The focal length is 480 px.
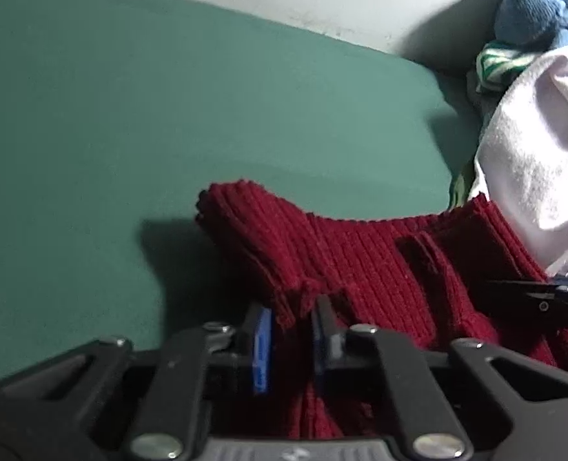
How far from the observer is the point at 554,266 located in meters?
0.272

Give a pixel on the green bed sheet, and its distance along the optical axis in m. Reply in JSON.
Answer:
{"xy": [26, 122], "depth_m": 0.196}

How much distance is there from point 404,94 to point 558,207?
169 millimetres

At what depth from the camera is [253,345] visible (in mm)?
112

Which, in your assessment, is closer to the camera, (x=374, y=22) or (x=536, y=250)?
(x=536, y=250)

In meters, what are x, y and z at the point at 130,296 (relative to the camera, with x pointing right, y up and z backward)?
(-0.057, -0.025, -0.174)

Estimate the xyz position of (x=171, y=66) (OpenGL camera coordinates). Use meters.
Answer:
(-0.067, 0.095, -0.269)

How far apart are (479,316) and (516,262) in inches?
1.43

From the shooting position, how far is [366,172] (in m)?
0.295

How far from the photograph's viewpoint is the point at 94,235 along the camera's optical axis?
0.595 feet

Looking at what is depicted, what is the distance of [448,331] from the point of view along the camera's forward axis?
21.3cm

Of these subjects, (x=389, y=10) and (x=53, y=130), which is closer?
(x=53, y=130)

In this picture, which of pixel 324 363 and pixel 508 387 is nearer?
pixel 508 387

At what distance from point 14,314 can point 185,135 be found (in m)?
0.129

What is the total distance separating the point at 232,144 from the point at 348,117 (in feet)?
0.350

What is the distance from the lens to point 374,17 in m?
0.413

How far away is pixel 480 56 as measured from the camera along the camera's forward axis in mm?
423

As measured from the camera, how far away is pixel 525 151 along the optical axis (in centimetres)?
31.1

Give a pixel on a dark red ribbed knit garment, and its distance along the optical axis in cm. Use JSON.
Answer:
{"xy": [368, 258], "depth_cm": 22.8}
